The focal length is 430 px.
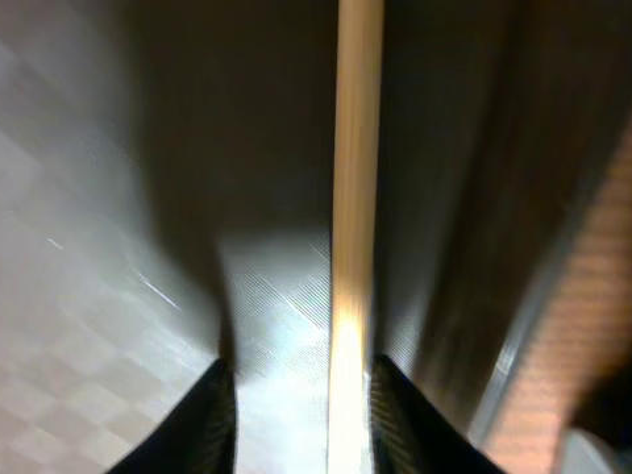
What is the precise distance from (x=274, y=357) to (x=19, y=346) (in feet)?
0.19

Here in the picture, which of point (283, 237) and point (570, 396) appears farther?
point (570, 396)

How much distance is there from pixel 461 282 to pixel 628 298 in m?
0.04

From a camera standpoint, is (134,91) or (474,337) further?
(474,337)

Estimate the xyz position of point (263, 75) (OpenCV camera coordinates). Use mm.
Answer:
(-8, -26, 69)

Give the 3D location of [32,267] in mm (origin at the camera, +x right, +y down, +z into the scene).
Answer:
(-58, 6, 84)

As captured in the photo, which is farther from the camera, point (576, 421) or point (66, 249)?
point (576, 421)

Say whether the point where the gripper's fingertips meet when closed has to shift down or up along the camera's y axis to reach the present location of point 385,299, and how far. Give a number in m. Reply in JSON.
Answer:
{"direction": "up", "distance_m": 0.021}

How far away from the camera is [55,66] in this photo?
67 mm

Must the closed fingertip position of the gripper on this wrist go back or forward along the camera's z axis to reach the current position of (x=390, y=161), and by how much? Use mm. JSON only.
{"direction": "back", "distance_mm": 18}

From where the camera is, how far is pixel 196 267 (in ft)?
0.28

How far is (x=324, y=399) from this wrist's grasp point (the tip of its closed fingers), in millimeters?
12

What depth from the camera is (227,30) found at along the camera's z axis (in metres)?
0.07

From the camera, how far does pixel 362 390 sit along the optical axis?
0.10 meters

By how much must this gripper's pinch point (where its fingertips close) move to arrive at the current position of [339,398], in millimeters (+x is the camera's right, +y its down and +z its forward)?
(8, 3, 5)

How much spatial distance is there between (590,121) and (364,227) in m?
0.04

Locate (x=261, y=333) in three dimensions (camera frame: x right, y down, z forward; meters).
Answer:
(-0.012, 0.021, 0.094)

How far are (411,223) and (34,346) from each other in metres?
0.09

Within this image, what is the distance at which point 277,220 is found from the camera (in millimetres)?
81

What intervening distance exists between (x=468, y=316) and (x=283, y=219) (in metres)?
0.04

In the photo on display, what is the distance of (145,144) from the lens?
7.3 cm

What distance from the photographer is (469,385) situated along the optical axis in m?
0.10

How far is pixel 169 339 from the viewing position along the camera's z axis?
0.309ft

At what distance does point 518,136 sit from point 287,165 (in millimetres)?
41

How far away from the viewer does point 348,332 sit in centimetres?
9.0
